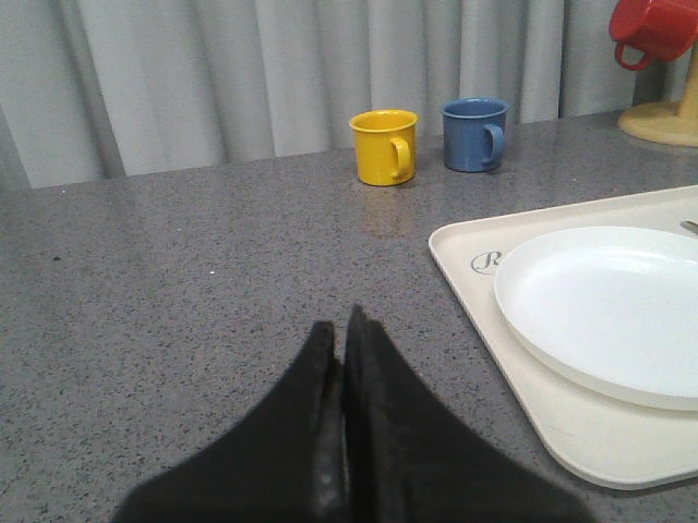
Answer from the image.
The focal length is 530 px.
The blue mug at pixel x=473, y=120 is approximately 7.0 centimeters in width.
Of the round white plate at pixel x=600, y=300 and the blue mug at pixel x=473, y=120, the more remote from the camera is the blue mug.
In camera coordinates, the yellow mug at pixel x=386, y=131 has a depth of 57.0 centimeters.
The real-world distance between the round white plate at pixel x=600, y=300 and the yellow mug at pixel x=386, y=131 is approximately 28.2 centimeters.
From the blue mug at pixel x=473, y=120 to the tray at pixel x=622, y=446 it is 38.8 centimeters.
